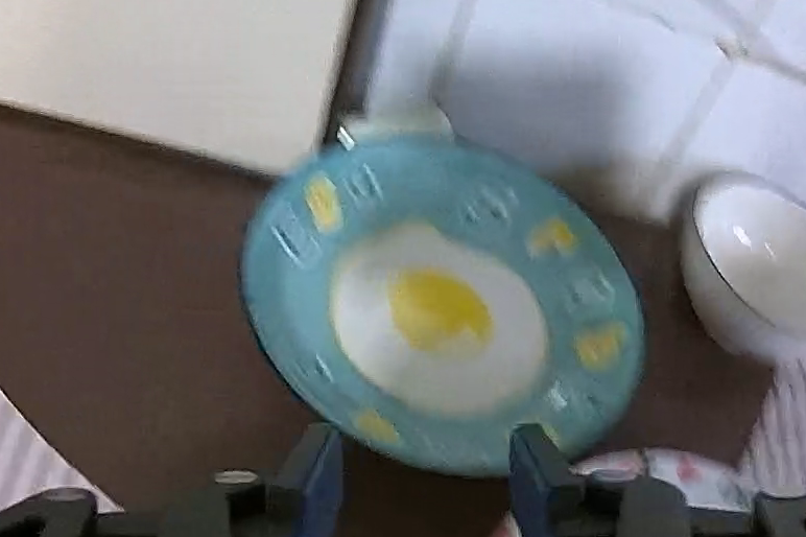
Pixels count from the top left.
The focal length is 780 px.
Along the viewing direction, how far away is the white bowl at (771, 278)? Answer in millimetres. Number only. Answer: 445
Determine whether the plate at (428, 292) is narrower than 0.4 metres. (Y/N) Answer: Y
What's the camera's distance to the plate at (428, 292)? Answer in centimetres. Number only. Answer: 39.5
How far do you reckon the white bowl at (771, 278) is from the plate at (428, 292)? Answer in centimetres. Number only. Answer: 21.7
